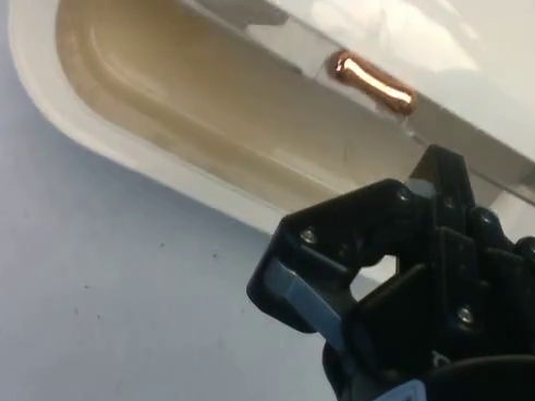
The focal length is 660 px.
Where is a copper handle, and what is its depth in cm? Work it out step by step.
Location: (374, 82)
Opposite edges: (330, 58), (414, 108)
Span in the image = sqrt((414 - 330)**2 + (108 - 58)**2) = 98 px
Actual span ~ 4.5 cm
Depth = focal length * actual span / span in the image = 660 * 4.5 / 98 = 30.3 cm
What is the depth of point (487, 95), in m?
0.314
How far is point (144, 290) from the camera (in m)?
0.583
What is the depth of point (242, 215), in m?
0.438
